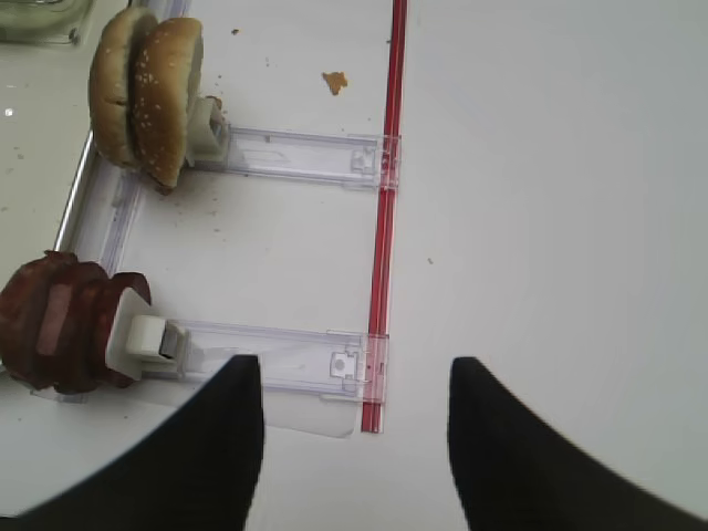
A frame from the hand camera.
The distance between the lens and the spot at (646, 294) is 332 mm.
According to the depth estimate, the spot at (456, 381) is 109 mm from the camera.
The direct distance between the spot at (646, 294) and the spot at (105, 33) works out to 338 mm.
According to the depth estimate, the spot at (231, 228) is 340 mm from the camera.
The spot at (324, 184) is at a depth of 353 mm.
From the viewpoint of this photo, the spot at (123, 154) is 292 mm away.
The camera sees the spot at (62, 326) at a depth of 251 mm.
